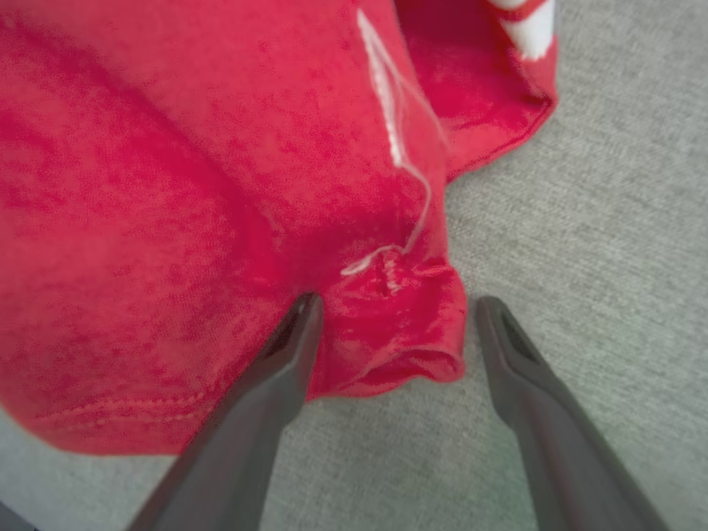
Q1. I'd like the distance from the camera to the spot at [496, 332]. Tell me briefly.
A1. The estimated depth of the spot at [496, 332] from the camera is 8.4 cm.

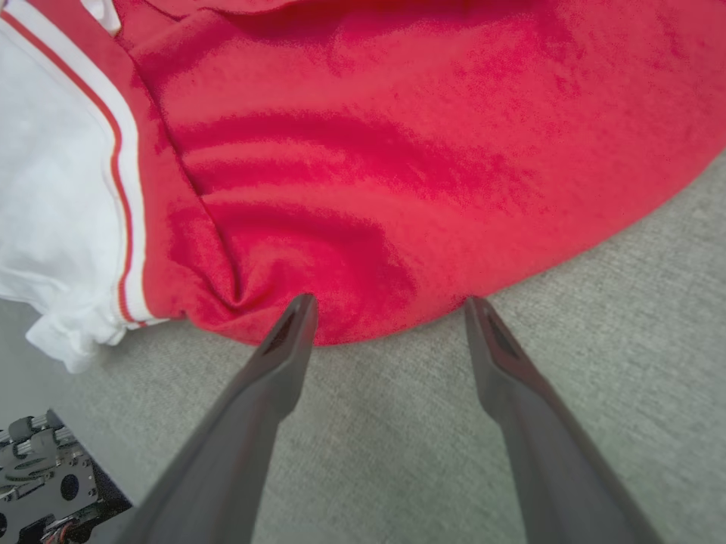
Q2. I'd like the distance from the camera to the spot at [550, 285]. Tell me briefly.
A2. The estimated depth of the spot at [550, 285] from the camera is 10.4 cm.

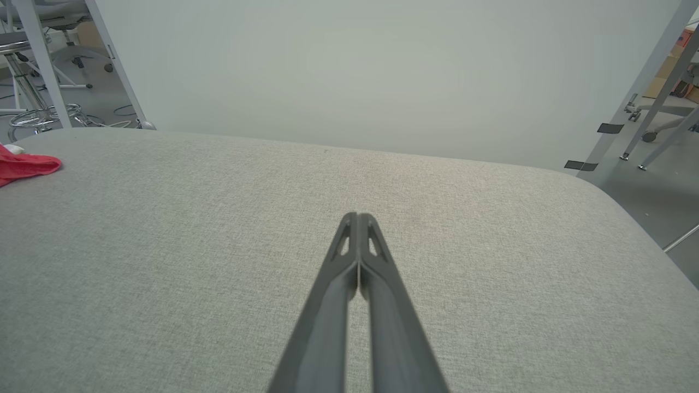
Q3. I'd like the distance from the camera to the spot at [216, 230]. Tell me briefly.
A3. The estimated depth of the spot at [216, 230] from the camera is 28.2 cm.

